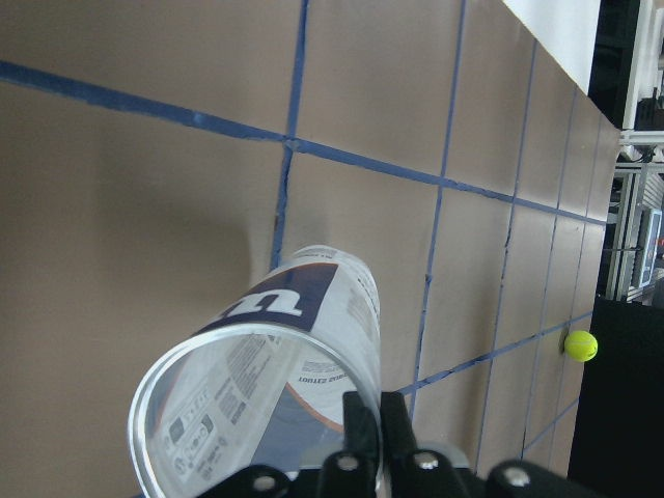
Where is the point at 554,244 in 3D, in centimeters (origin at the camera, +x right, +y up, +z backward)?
(44.3, 0.8, -97.4)

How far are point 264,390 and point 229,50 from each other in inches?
9.59

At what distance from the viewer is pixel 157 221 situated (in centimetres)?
31.6

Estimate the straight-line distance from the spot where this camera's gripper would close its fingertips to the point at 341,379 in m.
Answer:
0.057

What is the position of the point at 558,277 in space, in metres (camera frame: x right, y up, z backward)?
(0.477, -0.063, -1.029)

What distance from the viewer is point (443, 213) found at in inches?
24.00

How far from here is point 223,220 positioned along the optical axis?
1.168 ft

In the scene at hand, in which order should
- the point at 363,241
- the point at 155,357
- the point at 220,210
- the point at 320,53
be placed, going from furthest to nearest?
the point at 363,241, the point at 320,53, the point at 220,210, the point at 155,357

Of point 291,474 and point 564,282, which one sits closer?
point 291,474

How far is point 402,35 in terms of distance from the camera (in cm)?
49.7

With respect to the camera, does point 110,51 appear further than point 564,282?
No

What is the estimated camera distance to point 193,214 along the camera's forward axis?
33.6 centimetres

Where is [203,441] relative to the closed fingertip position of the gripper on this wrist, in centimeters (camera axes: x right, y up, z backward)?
(-6.1, -1.3, -1.7)

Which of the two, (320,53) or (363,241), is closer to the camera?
(320,53)

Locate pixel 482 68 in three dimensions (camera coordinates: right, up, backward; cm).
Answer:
(19.7, 24.1, -64.5)

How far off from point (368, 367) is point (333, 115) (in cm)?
32.0

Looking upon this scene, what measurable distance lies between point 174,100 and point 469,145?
43.6 centimetres

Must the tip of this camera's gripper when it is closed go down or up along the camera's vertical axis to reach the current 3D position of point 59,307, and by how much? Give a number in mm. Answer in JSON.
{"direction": "up", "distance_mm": 24}

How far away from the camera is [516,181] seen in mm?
781

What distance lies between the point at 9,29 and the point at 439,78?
441 millimetres

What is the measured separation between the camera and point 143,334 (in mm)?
318

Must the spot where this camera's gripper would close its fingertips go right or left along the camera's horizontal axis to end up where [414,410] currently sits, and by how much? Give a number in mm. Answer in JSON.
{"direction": "right", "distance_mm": 88}

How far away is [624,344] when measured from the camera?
4.366ft

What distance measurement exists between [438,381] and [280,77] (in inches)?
18.06

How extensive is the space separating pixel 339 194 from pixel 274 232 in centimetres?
8.7

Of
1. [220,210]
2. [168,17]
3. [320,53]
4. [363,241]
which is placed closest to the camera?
[168,17]

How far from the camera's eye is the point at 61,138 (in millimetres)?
266
